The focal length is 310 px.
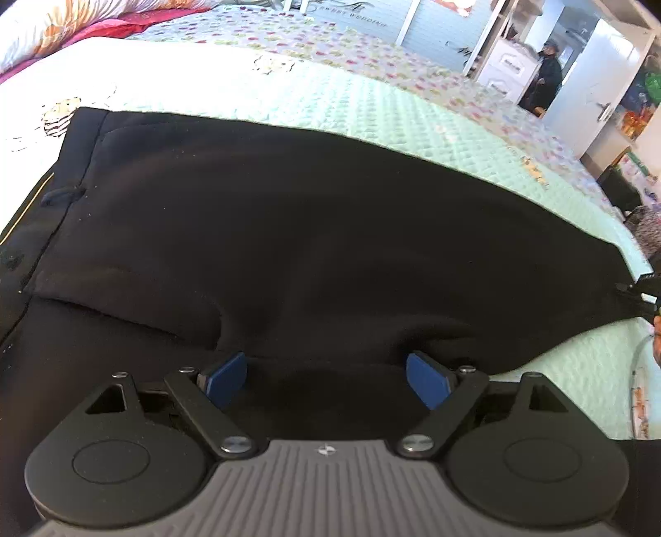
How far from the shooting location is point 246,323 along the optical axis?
17.2 cm

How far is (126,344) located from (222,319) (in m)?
0.060

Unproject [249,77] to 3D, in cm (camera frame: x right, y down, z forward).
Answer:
(-13.0, -34.3, 42.6)

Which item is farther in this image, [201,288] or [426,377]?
[201,288]

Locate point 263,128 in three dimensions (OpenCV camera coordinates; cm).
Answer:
(-6.2, -15.0, 27.3)

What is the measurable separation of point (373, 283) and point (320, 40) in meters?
0.923

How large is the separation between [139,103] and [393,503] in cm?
48.6

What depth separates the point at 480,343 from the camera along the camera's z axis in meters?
0.203

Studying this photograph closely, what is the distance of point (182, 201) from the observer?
0.655ft

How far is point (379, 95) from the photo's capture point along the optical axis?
1.683ft

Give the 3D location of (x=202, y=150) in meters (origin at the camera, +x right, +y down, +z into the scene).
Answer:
(-0.108, -0.114, 0.235)

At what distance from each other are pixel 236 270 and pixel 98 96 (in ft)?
1.416

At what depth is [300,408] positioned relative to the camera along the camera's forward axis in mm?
149

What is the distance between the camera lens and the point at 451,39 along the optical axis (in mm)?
1469

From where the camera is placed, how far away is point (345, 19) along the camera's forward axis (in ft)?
4.867

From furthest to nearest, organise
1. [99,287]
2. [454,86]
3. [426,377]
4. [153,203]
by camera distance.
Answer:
[454,86]
[153,203]
[99,287]
[426,377]

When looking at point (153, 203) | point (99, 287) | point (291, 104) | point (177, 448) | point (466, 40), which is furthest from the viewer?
point (466, 40)

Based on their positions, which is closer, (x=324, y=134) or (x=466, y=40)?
(x=324, y=134)

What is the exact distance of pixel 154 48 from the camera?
1.538 feet

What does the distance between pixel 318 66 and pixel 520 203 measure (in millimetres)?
488

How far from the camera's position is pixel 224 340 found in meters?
0.163

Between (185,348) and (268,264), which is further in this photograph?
(268,264)

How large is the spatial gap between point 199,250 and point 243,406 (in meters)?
0.100
